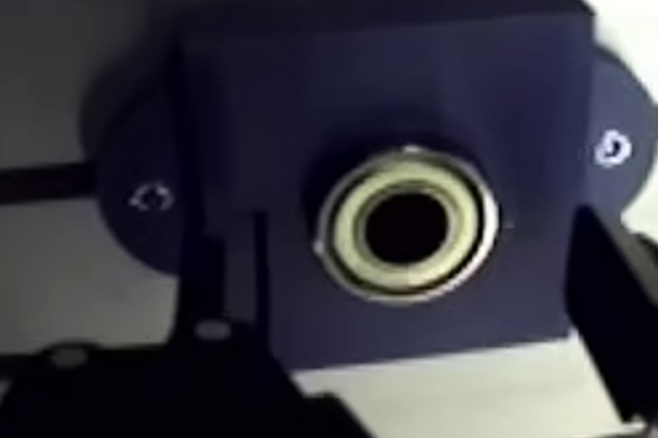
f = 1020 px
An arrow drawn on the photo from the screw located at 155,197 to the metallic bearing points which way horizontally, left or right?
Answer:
Right
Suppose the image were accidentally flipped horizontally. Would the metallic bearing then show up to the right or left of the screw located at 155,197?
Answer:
Left
